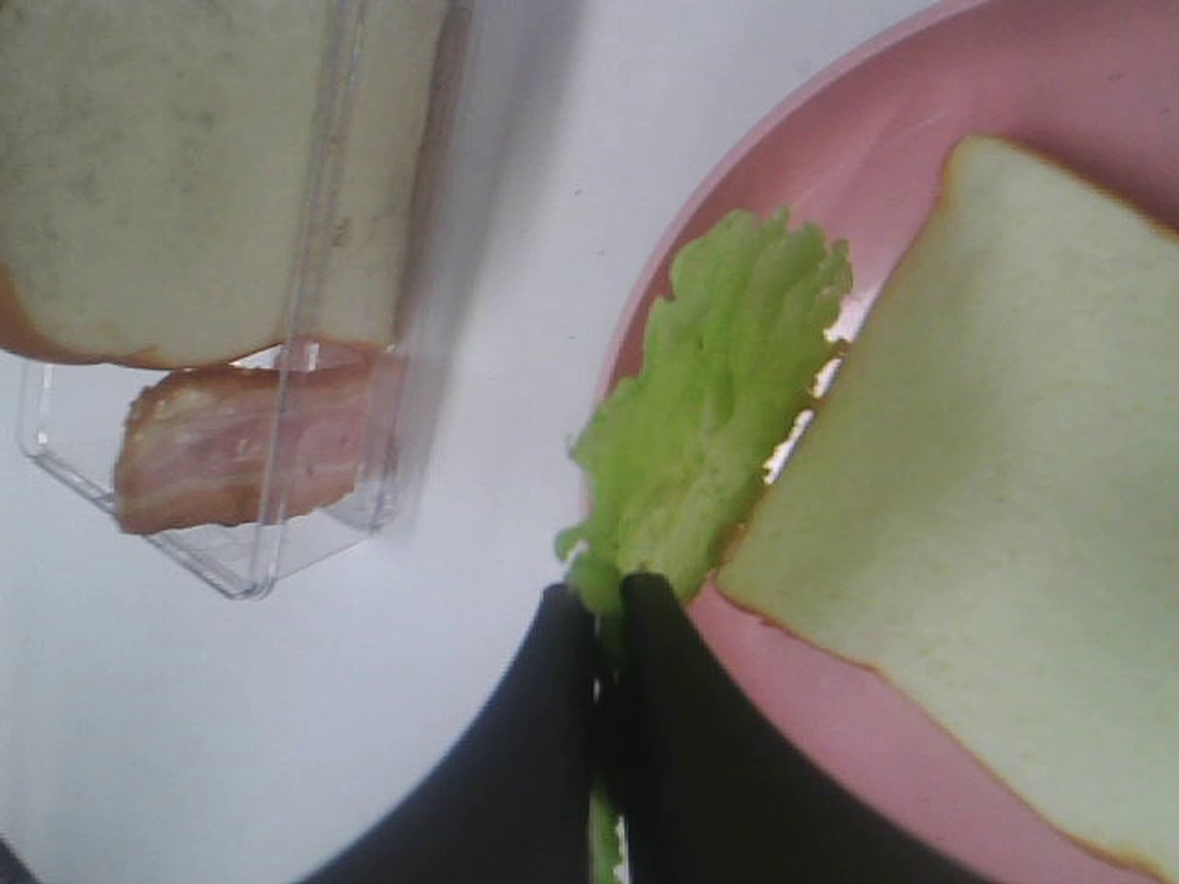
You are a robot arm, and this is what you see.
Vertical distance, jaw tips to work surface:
11.3 cm
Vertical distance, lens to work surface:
21.2 cm
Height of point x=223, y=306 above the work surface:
7.3 cm
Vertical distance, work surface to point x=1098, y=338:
2.8 cm
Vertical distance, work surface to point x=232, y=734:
0.0 cm
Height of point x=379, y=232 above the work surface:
2.2 cm
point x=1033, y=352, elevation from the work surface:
3.0 cm
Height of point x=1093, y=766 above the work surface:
2.8 cm
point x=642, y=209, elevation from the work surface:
0.0 cm
